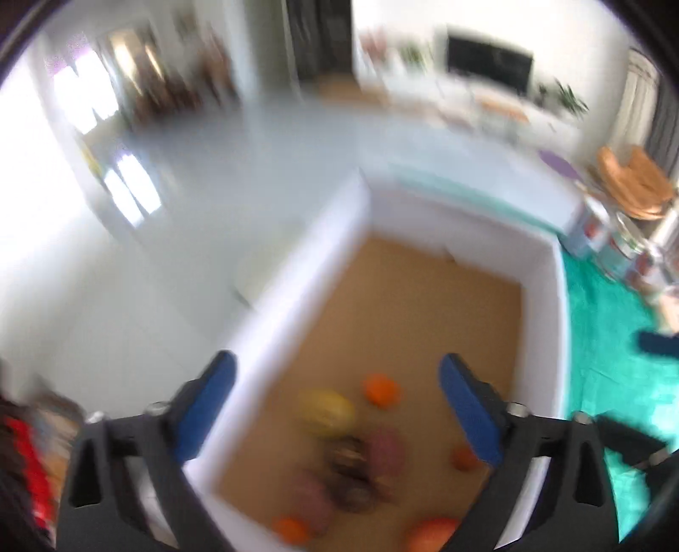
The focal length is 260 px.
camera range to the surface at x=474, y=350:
30 cm
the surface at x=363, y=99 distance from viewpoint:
213 cm
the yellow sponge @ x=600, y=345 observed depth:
yellow sponge not found
